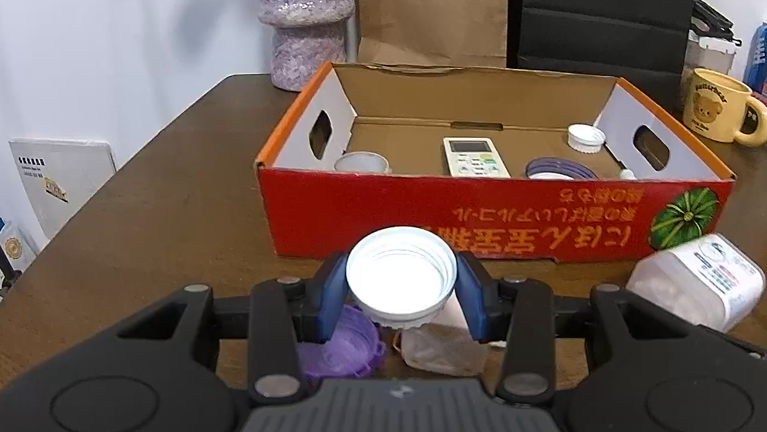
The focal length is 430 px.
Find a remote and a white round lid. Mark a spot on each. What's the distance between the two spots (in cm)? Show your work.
Remote: at (474, 158), depth ≈ 36.2 cm
White round lid: at (401, 277), depth ≈ 13.8 cm
Difference across the image ≈ 7.3 cm
Depth difference = 36.2 − 13.8 = 22.4 cm
Straight-line distance = √(difference across the image² + depth difference²) = √(7.3² + 22.4²) = 23.6 cm
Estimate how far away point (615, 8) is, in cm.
48.3
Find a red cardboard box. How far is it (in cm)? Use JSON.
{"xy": [497, 216], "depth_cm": 25.1}
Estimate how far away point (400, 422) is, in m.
0.052
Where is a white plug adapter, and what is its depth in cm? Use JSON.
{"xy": [444, 347], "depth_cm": 18.6}
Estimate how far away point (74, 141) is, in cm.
75.9
